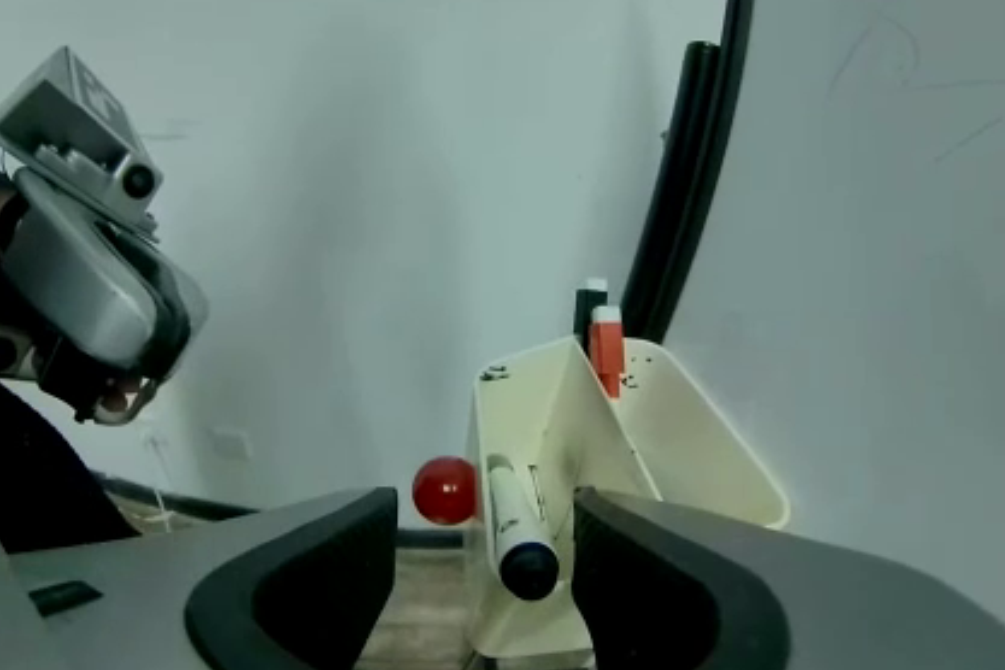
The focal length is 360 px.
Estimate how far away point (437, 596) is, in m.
0.907
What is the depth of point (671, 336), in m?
0.186
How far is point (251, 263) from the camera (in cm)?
58.8
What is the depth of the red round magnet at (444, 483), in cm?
14.8
